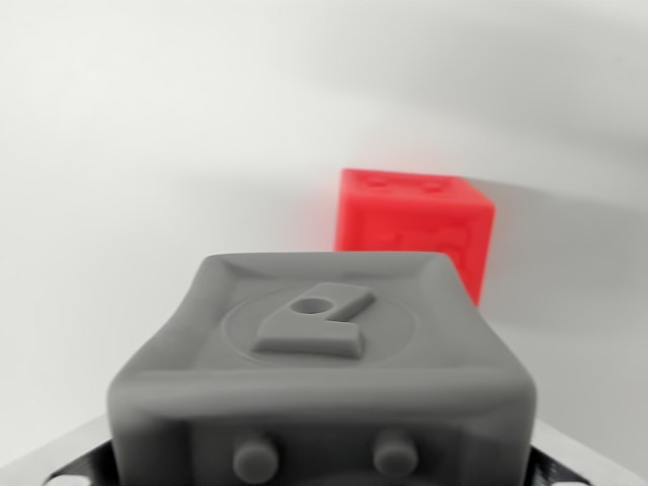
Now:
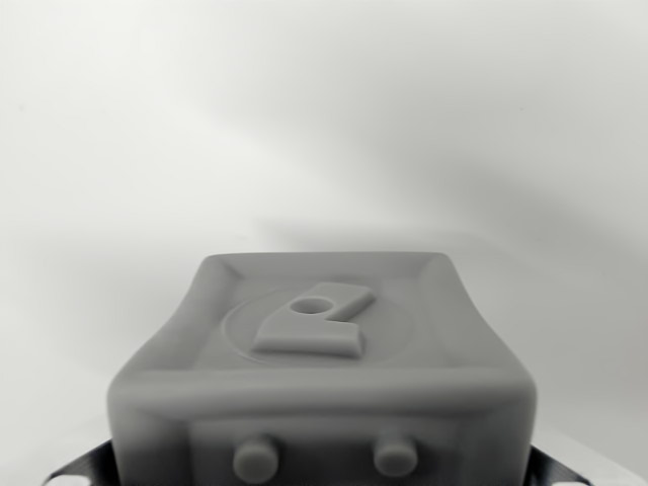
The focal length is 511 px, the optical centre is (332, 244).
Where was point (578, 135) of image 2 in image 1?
[127, 110]
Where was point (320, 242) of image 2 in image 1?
[2, 220]
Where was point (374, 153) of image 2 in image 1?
[10, 154]
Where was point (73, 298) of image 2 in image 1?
out of view
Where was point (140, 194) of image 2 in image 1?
out of view
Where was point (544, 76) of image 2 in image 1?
[89, 80]
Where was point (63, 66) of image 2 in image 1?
out of view
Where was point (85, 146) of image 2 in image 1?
out of view
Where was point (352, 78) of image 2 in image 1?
out of view
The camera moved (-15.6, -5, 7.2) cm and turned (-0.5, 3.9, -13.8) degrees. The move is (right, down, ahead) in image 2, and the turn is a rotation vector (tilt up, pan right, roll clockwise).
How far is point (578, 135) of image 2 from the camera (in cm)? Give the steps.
In image 1: (127, 110)
Lens distortion: small
With the camera's turn undone = (127, 110) rotated by (0.5, -3.9, 13.8) degrees = (125, 51)
Disparity in x = 125 − 578 = -453 px
Pixels from centre = 125 − 332 = -207 px
Depth = (focal length × move right − pixels from centre × move ahead) ÷ disparity = (511 × (-15.6) − (-207) × 7.2) ÷ (-453) = (-7971.6 − (-1490.4)) ÷ (-453) = -6481.2 ÷ (-453) = 14.3 cm
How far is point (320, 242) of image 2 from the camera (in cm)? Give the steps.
In image 1: (2, 220)
Lens distortion: small
With the camera's turn undone = (2, 220) rotated by (0.5, -3.9, 13.8) degrees = (-33, 128)
Disparity in x = -33 − 320 = -353 px
Pixels from centre = -33 − 332 = -365 px
Depth = (focal length × move right − pixels from centre × move ahead) ÷ disparity = (511 × (-15.6) − (-365) × 7.2) ÷ (-353) = (-7971.6 − (-2628)) ÷ (-353) = -5343.6 ÷ (-353) = 15.1 cm
